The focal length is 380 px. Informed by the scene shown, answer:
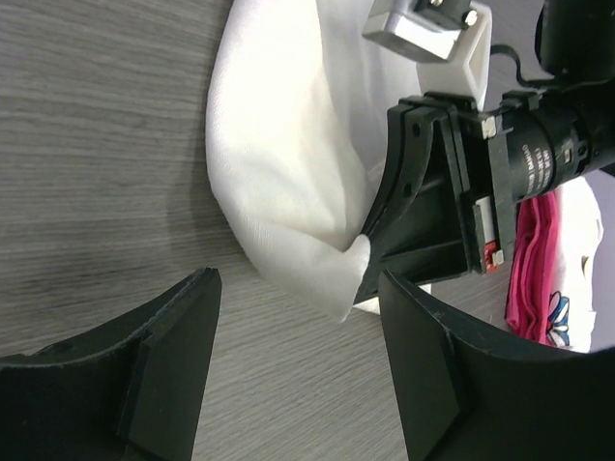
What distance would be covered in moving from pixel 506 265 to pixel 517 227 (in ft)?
0.199

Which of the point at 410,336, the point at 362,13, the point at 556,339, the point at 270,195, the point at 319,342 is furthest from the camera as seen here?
the point at 556,339

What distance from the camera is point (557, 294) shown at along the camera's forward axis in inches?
18.92

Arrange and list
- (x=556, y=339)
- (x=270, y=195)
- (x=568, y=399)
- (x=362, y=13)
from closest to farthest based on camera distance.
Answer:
(x=568, y=399), (x=270, y=195), (x=362, y=13), (x=556, y=339)

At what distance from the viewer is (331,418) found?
0.815 feet

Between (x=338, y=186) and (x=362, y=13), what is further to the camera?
(x=362, y=13)

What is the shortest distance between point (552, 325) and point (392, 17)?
1.498 ft

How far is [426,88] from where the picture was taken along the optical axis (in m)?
0.220

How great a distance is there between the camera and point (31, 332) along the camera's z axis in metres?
0.136

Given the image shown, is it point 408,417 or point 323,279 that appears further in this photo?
point 323,279

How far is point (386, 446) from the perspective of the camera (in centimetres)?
29.1

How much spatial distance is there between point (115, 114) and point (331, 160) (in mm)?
125

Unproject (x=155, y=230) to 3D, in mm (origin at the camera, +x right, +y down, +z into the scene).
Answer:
(-68, 0, 169)

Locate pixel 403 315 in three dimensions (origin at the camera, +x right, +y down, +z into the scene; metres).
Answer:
(0.029, 0.025, 0.113)

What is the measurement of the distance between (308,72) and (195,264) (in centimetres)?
13.3

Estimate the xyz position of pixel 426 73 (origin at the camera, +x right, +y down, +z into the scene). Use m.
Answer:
(0.067, -0.088, 0.213)

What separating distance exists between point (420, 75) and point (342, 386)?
8.02 inches

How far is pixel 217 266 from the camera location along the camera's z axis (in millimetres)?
191

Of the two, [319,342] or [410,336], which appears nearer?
[410,336]

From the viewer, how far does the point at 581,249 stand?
54.8 centimetres

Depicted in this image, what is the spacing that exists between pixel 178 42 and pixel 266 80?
48 mm

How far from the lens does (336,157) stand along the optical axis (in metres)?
0.242

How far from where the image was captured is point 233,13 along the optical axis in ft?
0.642
